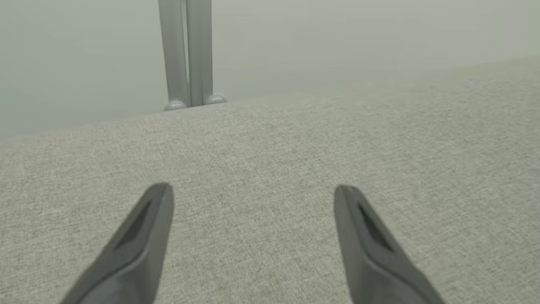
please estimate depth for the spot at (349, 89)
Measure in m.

0.398 metres.

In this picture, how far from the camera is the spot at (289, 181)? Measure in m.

0.245 metres.

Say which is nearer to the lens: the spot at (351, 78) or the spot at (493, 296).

The spot at (493, 296).

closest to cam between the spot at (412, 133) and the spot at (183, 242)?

The spot at (183, 242).

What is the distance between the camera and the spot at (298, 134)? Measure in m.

0.299 metres.

